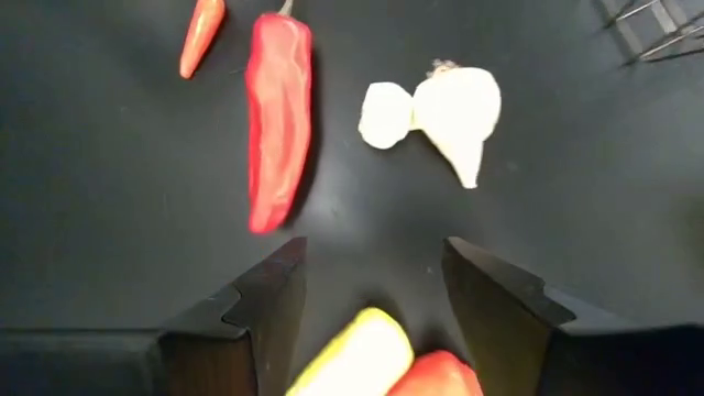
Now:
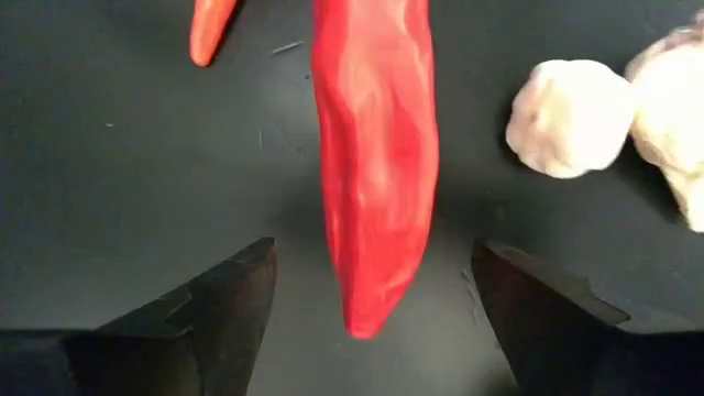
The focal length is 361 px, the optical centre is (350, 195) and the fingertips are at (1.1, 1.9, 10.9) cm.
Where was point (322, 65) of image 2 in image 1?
[248, 76]
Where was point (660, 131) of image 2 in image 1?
[423, 121]
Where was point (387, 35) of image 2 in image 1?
[283, 62]
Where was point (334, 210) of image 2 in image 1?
[252, 161]
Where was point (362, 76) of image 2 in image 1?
[268, 83]
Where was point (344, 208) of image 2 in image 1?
[256, 157]
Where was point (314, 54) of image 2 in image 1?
[245, 70]
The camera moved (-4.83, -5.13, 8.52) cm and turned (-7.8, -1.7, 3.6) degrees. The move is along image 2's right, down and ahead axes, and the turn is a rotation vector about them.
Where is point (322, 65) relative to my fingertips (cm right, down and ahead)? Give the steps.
Match in image 1: (248, 76)
Lens distortion: small
Corrected for the turn = (248, 76) rotated by (7.8, 1.7, -3.6) degrees = (245, 27)
Shift in x = 245 − 322 = -77 px
Pixels from centre = 245 − 350 = -105 px
Depth = (focal length × move right − pixels from centre × move ahead) ÷ shift = (361 × (-4.83) − (-105) × 8.52) ÷ (-77) = (-1743.63 − (-894.6)) ÷ (-77) = -849.03 ÷ (-77) = 11.0 cm
Right of the camera = (x − centre x) × depth ÷ focal length = (322 − 350) × 11.0 ÷ 361 = -0.9 cm
Down from the camera = (y − centre y) × depth ÷ focal length = (65 − 195) × 11.0 ÷ 361 = -4.0 cm
Offset = (right, down, depth) − fingertips = (-0.9, -4.0, 11.0) − (1.1, 1.9, 10.9) = (-2.0, -5.9, 0.1) cm
Is that point where the fingertips would close? no
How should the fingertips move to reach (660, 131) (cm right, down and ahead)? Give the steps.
Match in image 1: (423, 121)
Lens distortion: small
Corrected for the turn = (423, 121) rotated by (7.8, 1.7, -3.6) degrees = (431, 62)
Shift in x = 431 − 660 = -229 px
Pixels from centre = 431 − 350 = 81 px
Depth = (focal length × move right − pixels from centre × move ahead) ÷ shift = (361 × (-4.83) − 81 × 8.52) ÷ (-229) = (-1743.63 − 690.12) ÷ (-229) = -2433.75 ÷ (-229) = 10.6 cm
Right of the camera ≈ 9.3 cm
Down from the camera ≈ -1.9 cm
Offset = (right, down, depth) − fingertips = (9.3, -1.9, 10.6) − (1.1, 1.9, 10.9) = (8.2, -3.8, -0.3) cm
Is that point where the fingertips would close? no
